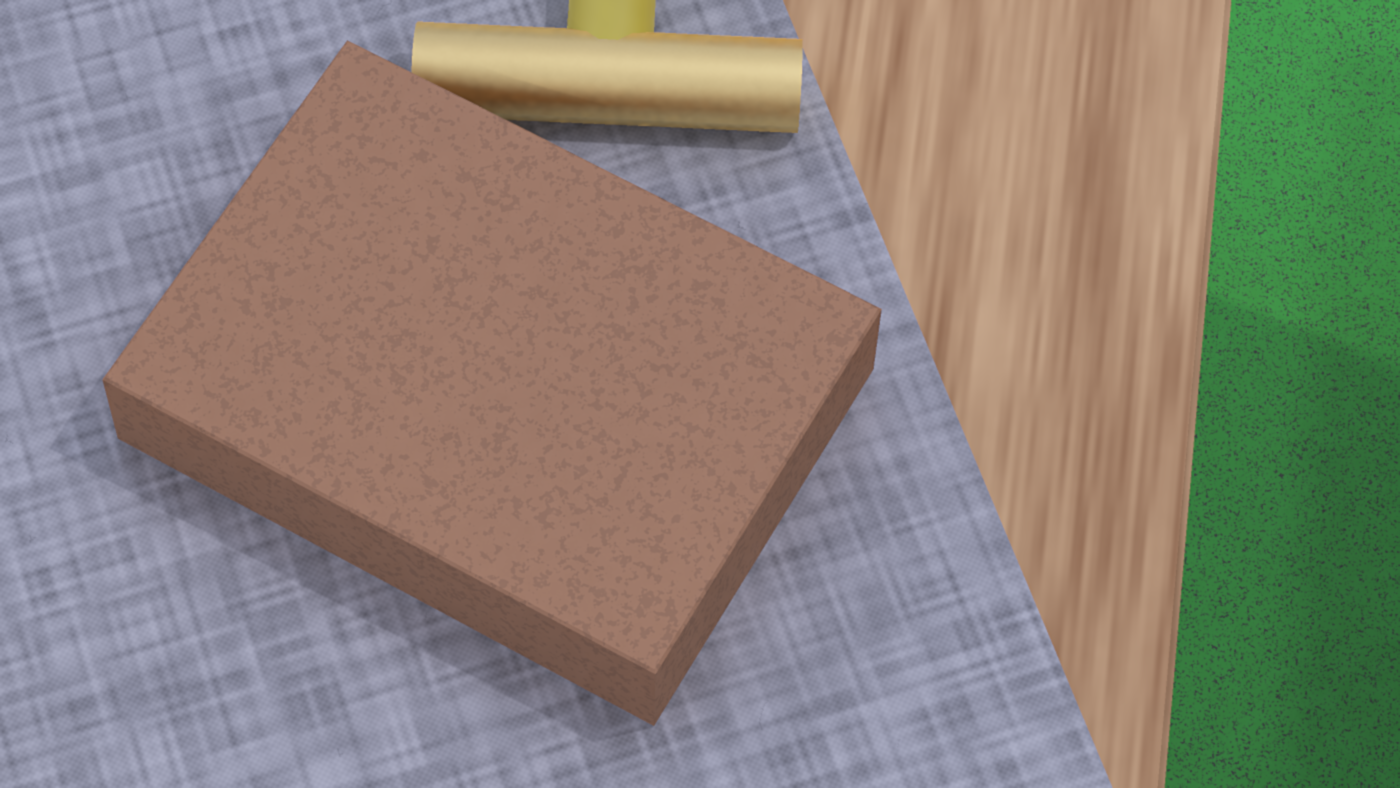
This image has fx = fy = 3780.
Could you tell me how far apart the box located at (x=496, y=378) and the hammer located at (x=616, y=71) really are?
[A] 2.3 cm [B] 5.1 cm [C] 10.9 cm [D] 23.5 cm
[C] 10.9 cm
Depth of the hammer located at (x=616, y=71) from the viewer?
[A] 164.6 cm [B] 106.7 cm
[B] 106.7 cm
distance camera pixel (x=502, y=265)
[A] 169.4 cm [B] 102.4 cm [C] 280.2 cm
[B] 102.4 cm
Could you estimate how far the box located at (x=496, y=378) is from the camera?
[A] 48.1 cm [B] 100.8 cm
[B] 100.8 cm
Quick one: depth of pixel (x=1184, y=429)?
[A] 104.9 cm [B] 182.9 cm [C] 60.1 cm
[A] 104.9 cm
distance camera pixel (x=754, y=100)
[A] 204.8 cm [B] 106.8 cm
[B] 106.8 cm
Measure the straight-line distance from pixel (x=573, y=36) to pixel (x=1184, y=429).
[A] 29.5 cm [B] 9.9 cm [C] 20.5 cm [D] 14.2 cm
[C] 20.5 cm
